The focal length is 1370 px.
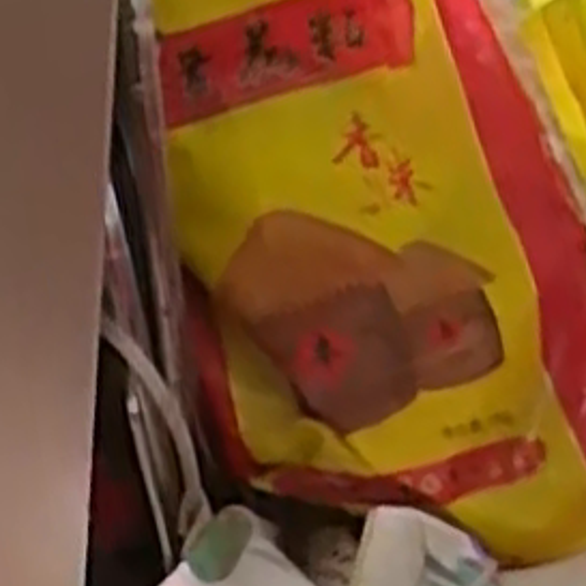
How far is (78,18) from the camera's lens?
0.52 m

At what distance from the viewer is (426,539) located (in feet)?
2.44

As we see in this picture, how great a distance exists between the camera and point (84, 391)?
62.4 cm

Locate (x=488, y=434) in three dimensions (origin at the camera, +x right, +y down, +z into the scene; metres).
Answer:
(0.113, 0.082, 0.792)

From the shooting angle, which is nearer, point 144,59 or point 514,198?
point 144,59

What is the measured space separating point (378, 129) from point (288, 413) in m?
0.18

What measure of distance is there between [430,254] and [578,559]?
19.8 cm

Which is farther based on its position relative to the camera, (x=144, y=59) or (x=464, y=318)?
(x=464, y=318)

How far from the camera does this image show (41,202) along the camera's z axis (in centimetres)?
55.3

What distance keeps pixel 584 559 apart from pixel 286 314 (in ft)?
0.74

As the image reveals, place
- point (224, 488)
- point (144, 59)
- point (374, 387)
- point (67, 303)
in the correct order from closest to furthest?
point (67, 303)
point (144, 59)
point (374, 387)
point (224, 488)

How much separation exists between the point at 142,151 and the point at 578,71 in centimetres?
36.3

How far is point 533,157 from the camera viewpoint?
2.779ft

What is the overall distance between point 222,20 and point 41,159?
1.154ft

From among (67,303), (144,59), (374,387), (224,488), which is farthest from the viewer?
(224,488)

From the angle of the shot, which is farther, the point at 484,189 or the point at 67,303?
the point at 484,189

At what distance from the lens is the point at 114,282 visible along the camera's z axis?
74.1 centimetres

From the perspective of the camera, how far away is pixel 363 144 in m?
0.84

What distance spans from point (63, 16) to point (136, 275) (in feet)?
0.84

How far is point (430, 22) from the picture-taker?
860mm

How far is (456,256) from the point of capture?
837mm

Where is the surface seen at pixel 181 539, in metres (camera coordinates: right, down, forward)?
(-0.065, 0.144, 0.792)

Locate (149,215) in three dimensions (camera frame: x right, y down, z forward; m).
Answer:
(-0.078, -0.041, 0.740)
